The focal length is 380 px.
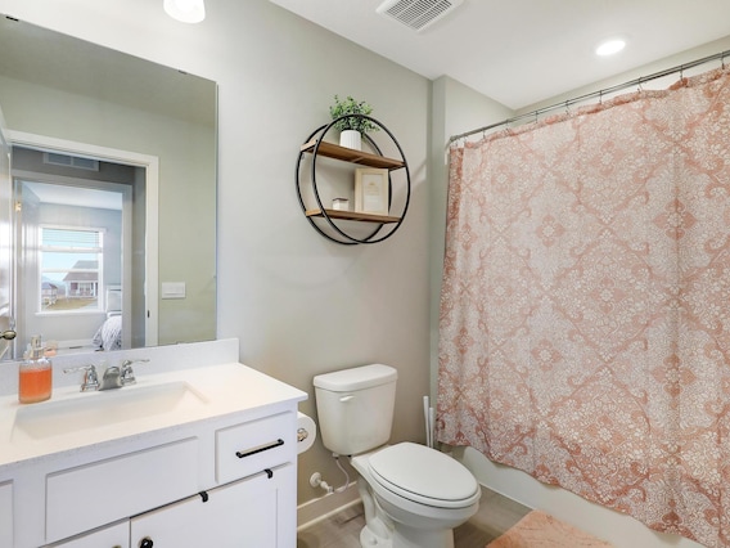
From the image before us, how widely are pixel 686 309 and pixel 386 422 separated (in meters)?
1.34

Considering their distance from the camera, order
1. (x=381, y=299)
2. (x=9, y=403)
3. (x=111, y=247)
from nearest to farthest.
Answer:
(x=9, y=403)
(x=111, y=247)
(x=381, y=299)

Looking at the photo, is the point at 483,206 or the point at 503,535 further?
the point at 483,206

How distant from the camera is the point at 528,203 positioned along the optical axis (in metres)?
2.03

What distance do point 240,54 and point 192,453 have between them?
5.06ft

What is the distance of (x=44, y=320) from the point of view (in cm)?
120

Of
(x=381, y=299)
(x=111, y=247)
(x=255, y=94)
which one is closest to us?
(x=111, y=247)

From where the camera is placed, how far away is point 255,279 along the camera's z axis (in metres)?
1.65

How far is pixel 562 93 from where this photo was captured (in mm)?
2622

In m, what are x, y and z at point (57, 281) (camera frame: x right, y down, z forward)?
(-1.03, 0.02, 1.23)

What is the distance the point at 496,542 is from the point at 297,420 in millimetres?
1248

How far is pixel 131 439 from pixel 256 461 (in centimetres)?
35

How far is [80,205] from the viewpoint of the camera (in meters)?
1.27

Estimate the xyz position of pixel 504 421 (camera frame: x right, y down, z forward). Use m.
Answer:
(0.74, 0.79, 2.09)

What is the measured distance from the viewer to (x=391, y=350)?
87.7 inches

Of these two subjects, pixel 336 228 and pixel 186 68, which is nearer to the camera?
pixel 186 68

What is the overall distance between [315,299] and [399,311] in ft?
1.99

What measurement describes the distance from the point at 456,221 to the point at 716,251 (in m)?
1.15

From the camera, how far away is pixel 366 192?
199cm

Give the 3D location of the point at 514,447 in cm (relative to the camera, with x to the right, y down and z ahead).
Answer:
(78, 91, 206)

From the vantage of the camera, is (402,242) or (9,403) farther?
(402,242)

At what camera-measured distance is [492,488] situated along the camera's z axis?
2.20 metres

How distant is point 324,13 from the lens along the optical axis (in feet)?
5.84
